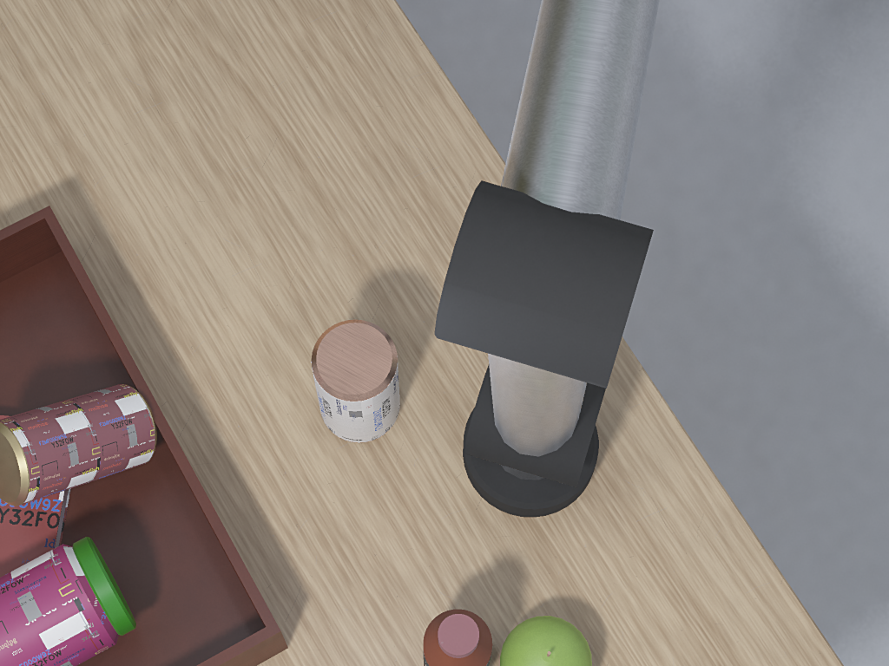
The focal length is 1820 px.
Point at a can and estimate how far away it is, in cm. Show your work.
Position in the image: (74, 443)
Endpoints: (60, 401), (84, 483)
Apparent size = √((84 − 60)² + (483 − 401)²) = 85 px
Actual size ≈ 6.5 cm
Depth = focal length × actual size / apparent size = 1820 × 6.5 / 85 = 139.2 cm
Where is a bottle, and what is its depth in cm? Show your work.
Position in the image: (457, 640)
Endpoints: (424, 637), (490, 637)
Apparent size = 490 − 424 = 66 px
Actual size ≈ 4.9 cm
Depth = focal length × actual size / apparent size = 1820 × 4.9 / 66 = 135.1 cm
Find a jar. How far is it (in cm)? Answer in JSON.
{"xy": [61, 609], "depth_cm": 133.4}
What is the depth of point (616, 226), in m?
0.896
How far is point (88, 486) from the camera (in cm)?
147.3
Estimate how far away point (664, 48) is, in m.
2.388
